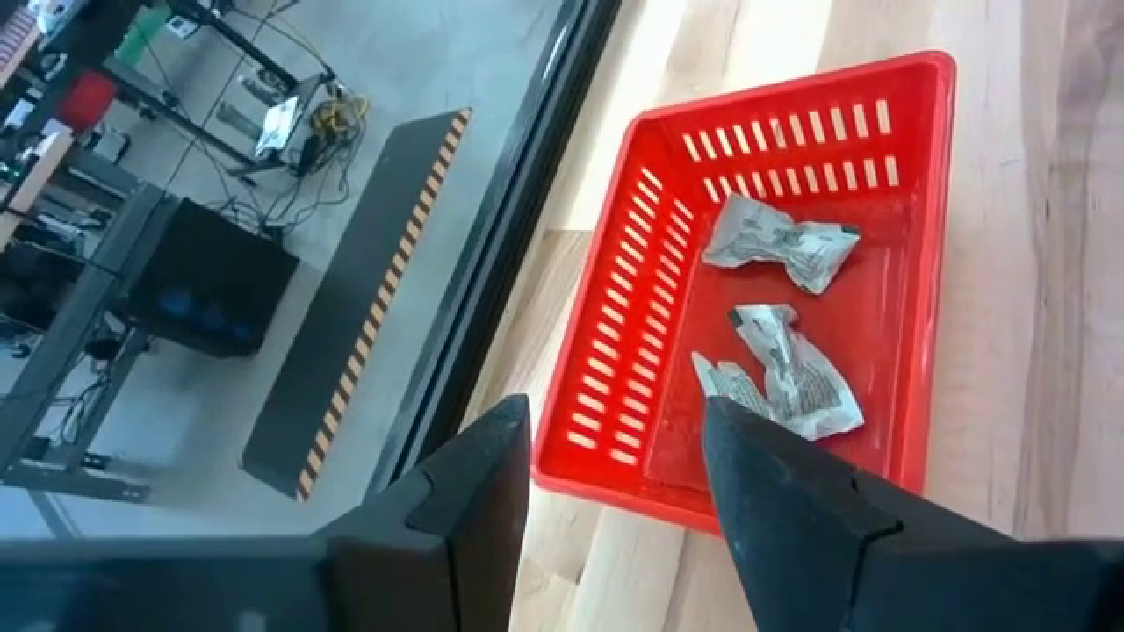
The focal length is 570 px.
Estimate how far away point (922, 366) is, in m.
0.14
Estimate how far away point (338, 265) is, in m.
2.16
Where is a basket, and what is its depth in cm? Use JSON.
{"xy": [634, 301], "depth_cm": 22.8}
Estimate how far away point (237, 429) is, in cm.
209.9
